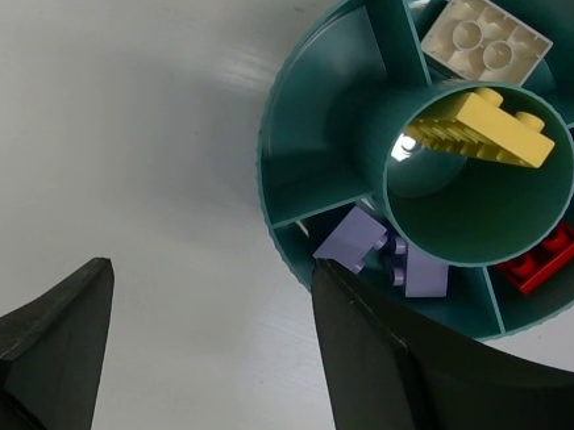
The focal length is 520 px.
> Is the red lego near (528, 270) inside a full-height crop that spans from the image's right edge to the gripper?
yes
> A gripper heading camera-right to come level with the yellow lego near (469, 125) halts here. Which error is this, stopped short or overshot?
stopped short
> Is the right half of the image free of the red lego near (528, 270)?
no
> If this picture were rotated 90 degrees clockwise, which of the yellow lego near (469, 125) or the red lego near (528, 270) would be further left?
the red lego
